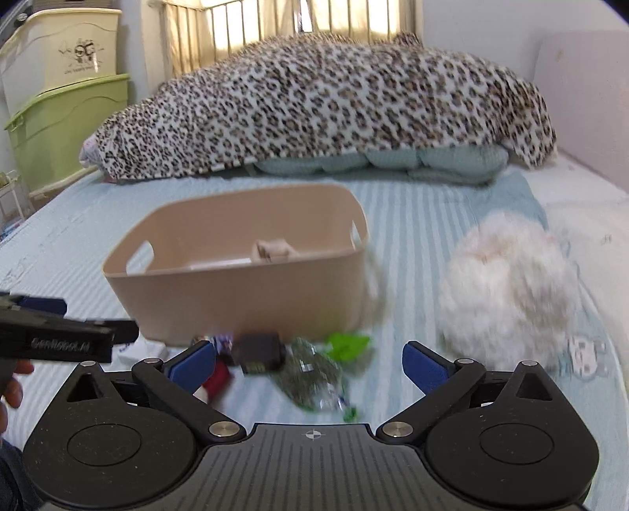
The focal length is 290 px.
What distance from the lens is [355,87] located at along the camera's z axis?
57.5cm

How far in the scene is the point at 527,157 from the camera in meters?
0.563

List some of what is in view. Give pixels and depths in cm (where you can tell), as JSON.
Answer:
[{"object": "fluffy white plush", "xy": [507, 291], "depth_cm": 24.1}, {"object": "dark block", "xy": [260, 350], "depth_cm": 28.1}, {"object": "green scrap", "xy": [347, 344], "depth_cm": 28.3}, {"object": "crinkly clear wrapper", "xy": [314, 377]}]

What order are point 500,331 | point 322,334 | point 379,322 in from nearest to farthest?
point 500,331, point 322,334, point 379,322

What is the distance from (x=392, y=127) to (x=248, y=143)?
1.209ft

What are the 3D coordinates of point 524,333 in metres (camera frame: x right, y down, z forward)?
(0.199, 0.055, 0.222)

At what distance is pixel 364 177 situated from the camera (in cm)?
72.3

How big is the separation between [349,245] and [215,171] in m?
0.606

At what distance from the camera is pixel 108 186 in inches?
34.32

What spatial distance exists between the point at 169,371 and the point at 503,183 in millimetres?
760

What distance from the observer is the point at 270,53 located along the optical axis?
0.660 meters

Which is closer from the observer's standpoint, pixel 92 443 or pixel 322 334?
pixel 92 443

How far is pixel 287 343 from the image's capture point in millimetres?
313

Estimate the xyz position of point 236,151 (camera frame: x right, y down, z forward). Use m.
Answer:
(-0.204, -0.333, 0.722)

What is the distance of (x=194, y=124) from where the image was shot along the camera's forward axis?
0.703 metres

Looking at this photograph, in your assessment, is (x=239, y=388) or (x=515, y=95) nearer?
(x=239, y=388)

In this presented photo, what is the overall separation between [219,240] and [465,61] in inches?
27.32

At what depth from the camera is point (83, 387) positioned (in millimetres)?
67
